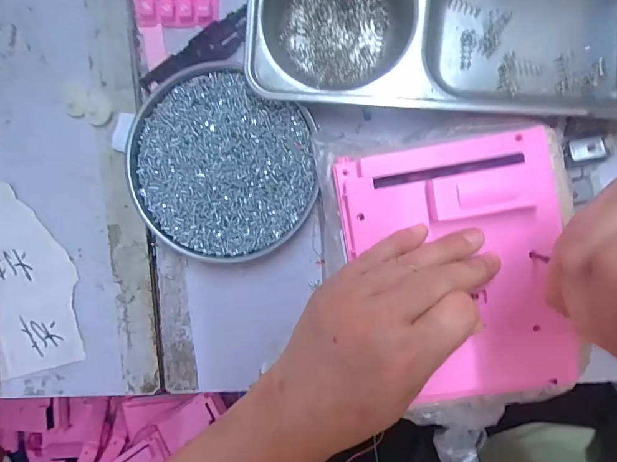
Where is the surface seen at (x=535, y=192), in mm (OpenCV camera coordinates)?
(132, -22, 234)

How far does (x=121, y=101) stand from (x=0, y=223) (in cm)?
13.8

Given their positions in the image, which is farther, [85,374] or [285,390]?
[85,374]

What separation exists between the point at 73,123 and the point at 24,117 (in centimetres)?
4.1

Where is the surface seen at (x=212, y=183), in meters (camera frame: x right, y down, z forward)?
(-0.070, -0.035, 0.294)

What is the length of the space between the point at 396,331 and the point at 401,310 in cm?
1.1

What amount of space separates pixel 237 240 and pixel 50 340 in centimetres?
17.2

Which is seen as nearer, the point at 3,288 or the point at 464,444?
the point at 464,444

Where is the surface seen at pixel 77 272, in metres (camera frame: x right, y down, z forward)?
(-0.178, 0.032, 0.310)

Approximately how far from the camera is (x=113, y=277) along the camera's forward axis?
309 millimetres

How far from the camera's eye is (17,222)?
313 millimetres

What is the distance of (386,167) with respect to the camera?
0.242 metres

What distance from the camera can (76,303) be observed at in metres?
0.313

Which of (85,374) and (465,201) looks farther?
(85,374)

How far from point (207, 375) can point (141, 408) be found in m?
0.616

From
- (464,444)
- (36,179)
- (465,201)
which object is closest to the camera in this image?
(465,201)

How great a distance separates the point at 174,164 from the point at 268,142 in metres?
0.072

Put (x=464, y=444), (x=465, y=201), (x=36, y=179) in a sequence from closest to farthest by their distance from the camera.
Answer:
(x=465, y=201) < (x=464, y=444) < (x=36, y=179)

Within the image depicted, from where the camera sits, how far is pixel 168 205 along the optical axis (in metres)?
0.292

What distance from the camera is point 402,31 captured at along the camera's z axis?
0.272 meters

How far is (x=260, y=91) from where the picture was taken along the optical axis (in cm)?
26.3

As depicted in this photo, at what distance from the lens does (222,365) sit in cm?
32.1

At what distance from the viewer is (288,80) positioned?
26.6 cm
